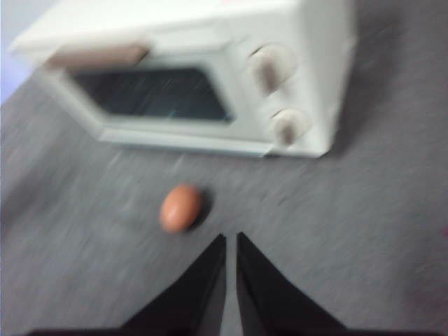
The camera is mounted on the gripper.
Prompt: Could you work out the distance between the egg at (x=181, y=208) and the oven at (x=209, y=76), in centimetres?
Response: 14.8 cm

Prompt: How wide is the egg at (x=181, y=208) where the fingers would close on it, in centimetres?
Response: 4.2 cm

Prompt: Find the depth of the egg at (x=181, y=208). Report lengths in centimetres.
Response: 35.9 cm

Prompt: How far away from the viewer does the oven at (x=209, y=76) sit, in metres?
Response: 0.314 m

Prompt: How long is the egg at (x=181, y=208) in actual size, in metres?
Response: 0.062 m

